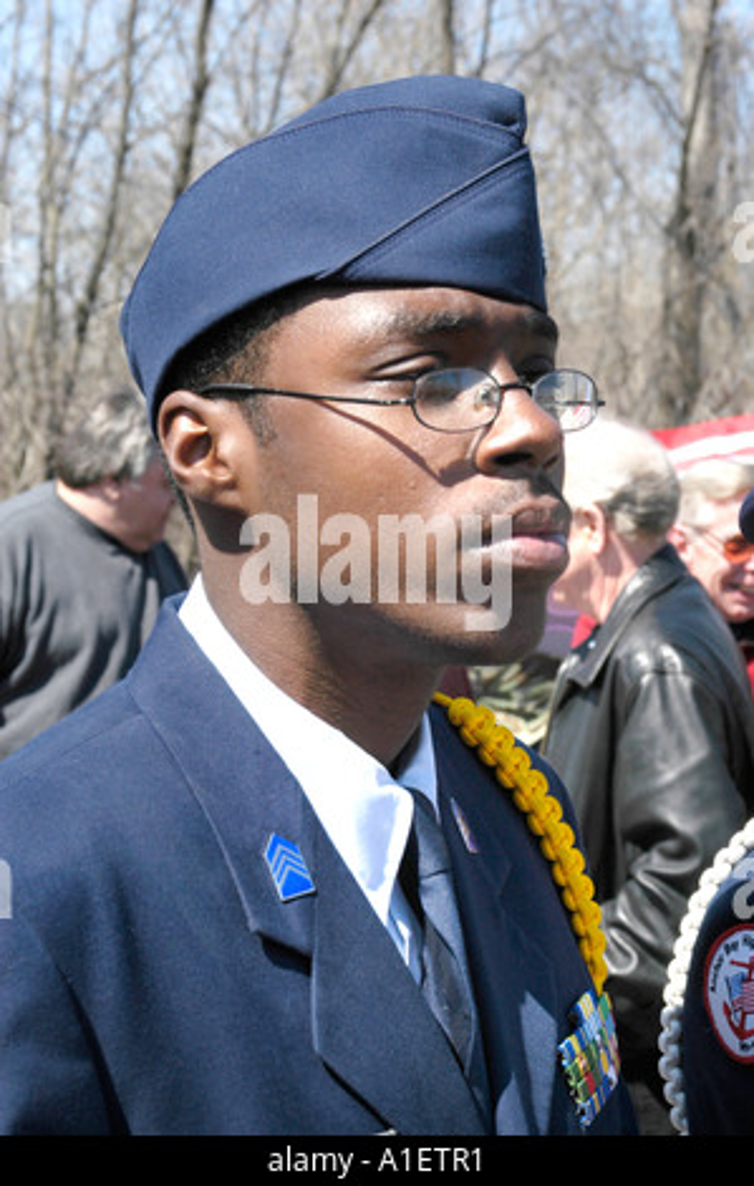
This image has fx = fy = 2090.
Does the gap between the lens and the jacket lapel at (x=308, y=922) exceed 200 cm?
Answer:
no
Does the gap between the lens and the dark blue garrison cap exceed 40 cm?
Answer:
yes
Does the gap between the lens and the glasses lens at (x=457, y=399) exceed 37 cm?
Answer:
yes
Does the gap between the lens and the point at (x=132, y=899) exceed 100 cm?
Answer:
no
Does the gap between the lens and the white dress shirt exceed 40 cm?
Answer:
yes
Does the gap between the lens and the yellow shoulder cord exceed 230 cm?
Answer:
no
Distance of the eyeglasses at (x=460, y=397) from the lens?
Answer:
88.9 cm
